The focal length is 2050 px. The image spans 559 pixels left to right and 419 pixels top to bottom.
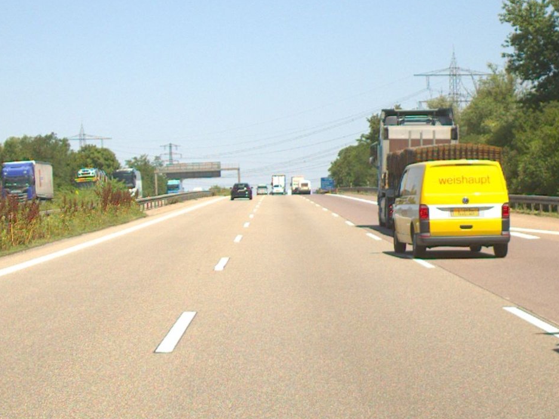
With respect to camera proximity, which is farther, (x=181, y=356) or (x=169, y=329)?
(x=169, y=329)

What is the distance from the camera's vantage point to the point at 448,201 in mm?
38749

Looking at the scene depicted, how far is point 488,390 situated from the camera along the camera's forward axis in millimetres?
14582

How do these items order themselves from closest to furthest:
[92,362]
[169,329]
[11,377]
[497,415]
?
[497,415] < [11,377] < [92,362] < [169,329]

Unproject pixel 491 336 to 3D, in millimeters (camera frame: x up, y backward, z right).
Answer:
(-1185, -19255, 1994)

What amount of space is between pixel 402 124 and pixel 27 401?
53021 mm

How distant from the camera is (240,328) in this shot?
20596 mm

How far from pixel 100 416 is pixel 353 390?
224 centimetres

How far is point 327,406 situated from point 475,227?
82.8ft

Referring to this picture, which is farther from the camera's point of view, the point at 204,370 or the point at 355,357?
the point at 355,357

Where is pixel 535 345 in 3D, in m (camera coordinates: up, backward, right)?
(-1.21, -18.35, 2.29)

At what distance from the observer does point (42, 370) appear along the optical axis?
54.0 ft

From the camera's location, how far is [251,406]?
13.7m

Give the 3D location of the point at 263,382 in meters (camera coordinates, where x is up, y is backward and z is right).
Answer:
(-1.28, -15.25, -0.12)

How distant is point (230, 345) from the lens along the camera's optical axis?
61.4 feet

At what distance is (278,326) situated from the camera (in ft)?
69.1

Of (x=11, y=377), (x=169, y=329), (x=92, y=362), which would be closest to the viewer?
(x=11, y=377)

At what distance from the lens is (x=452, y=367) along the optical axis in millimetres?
16337

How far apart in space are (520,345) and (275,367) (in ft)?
9.50

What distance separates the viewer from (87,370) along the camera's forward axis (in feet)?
54.3

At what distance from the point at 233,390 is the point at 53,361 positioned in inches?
119

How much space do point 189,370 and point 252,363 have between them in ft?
2.50

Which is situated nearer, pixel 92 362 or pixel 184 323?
pixel 92 362
